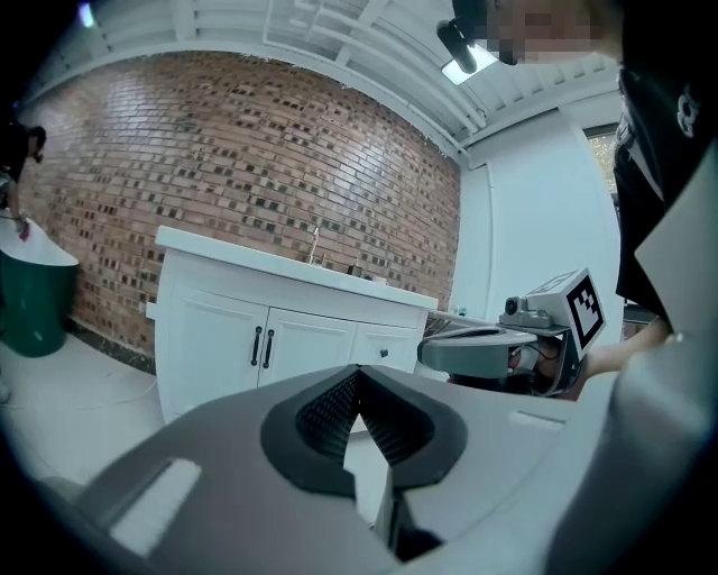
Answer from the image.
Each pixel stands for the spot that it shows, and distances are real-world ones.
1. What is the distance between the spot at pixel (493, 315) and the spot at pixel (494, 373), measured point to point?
About 145.1 centimeters.
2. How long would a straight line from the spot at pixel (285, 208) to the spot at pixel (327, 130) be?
About 68.6 centimeters.
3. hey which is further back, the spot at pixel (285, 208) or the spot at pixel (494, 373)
The spot at pixel (285, 208).
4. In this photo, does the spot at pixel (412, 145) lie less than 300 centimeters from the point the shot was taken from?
Yes.
